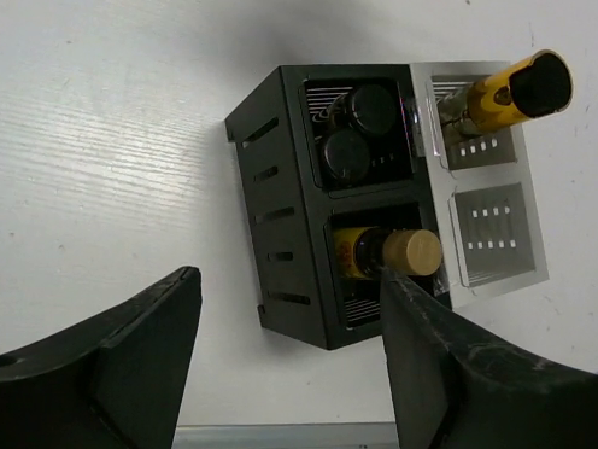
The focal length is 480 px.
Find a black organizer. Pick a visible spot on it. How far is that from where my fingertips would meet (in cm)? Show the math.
Where the fingertips would meet: pixel (288, 277), depth ≈ 14.9 cm
Black organizer: pixel (316, 307), depth ≈ 31.5 cm
Ahead = object depth - fingertip depth = 31.5 - 14.9 = 16.6 cm
Right of the fingertips ≈ 1.3 cm
Down from the fingertips ≈ 3.8 cm
Straight-line distance = √(ahead² + right² + down²) = √(16.6² + 1.3² + 3.8²) = 17.1 cm
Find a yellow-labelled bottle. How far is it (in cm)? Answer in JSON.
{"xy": [533, 89], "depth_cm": 31.0}
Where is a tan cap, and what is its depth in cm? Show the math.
Location: (412, 252)
Edges: (382, 252), (441, 252)
Apparent size = 441 - 382 = 59 px
Real size ≈ 3.6 cm
Depth = focal length × real size / apparent size = 480 × 3.6 / 59 = 29.3 cm
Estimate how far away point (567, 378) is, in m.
0.06
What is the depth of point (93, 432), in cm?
7.7
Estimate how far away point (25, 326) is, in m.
0.35
